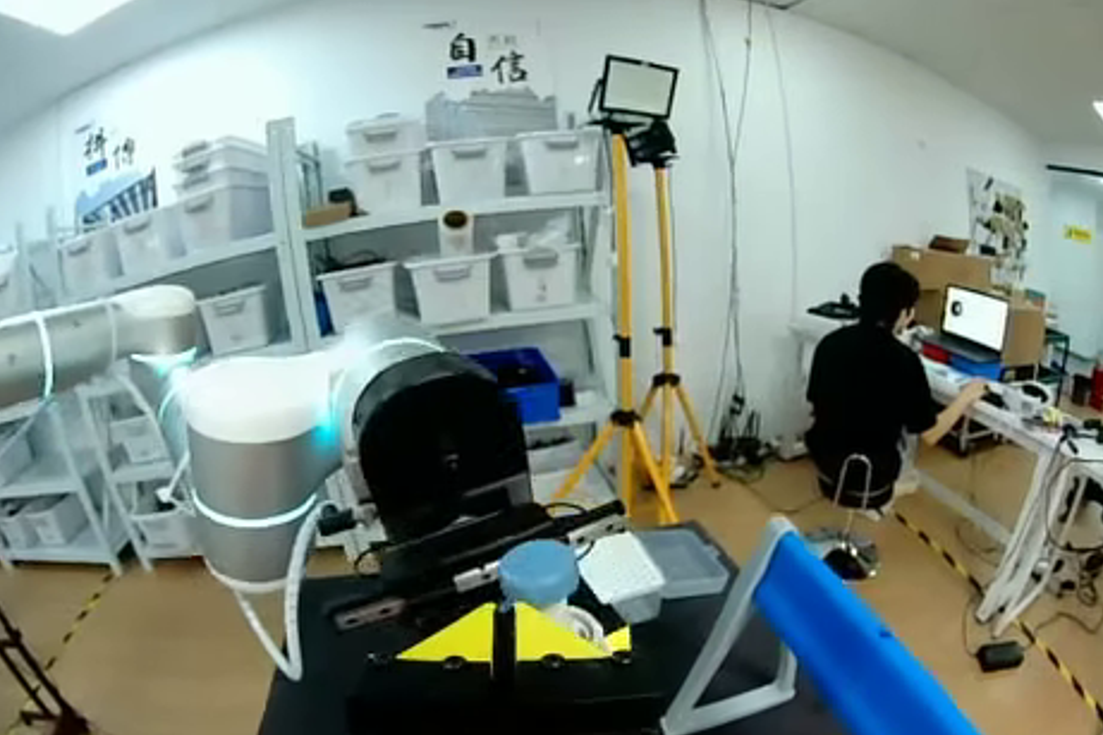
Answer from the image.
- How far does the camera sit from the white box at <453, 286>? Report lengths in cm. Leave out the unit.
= 166.4
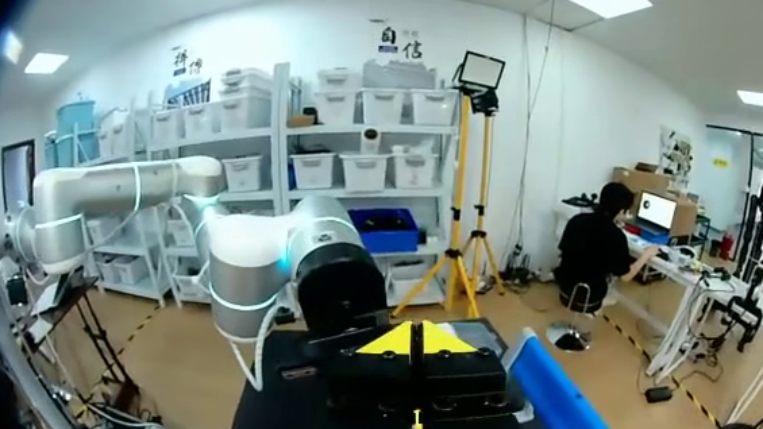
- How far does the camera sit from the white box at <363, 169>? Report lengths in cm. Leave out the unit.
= 167.9
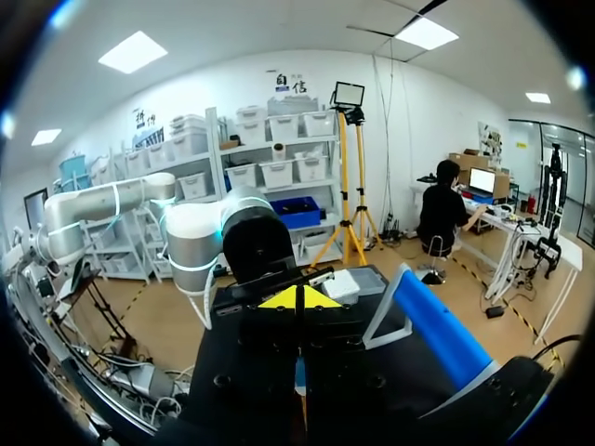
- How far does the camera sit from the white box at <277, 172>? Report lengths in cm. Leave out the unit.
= 167.0
